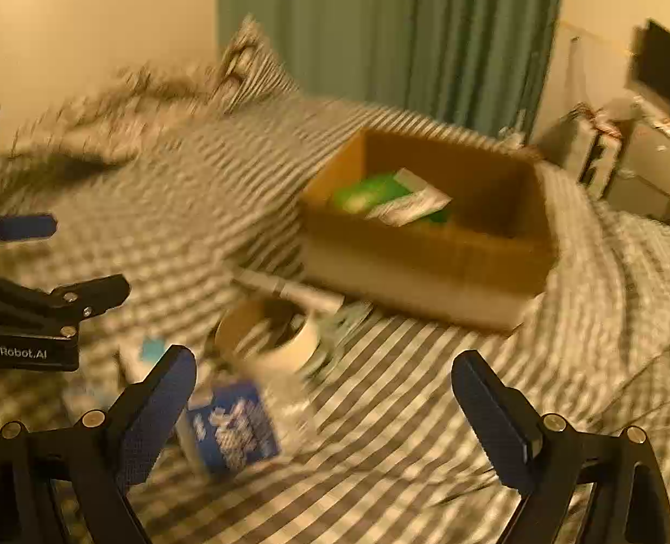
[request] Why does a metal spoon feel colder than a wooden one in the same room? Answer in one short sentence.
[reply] Metal conducts heat away from your hand faster than wood does.
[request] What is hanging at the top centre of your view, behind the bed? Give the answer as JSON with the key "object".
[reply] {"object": "curtain"}
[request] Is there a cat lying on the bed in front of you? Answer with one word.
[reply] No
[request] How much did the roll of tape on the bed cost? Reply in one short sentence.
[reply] I can't tell what the tape cost from the photo.
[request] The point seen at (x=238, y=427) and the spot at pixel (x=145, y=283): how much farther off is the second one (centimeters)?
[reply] 10 centimeters
